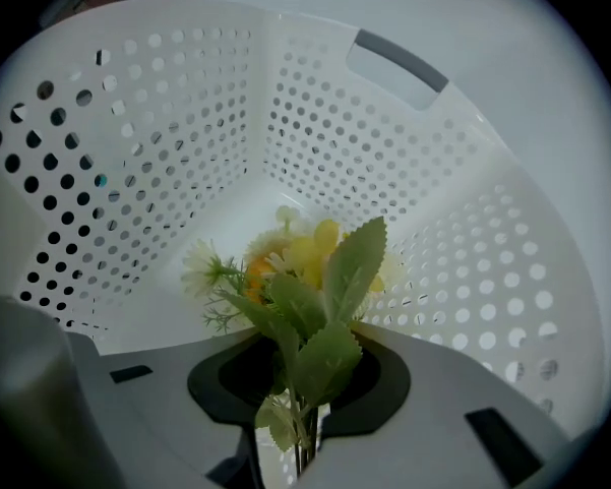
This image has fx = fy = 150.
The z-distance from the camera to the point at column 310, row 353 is 7.0 cm.
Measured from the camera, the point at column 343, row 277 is 8.1 cm away.
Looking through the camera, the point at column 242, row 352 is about 6.2 cm away.
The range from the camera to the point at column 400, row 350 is 5.9 cm.
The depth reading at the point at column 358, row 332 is 7.7 cm.
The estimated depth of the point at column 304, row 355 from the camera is 7.0 cm.
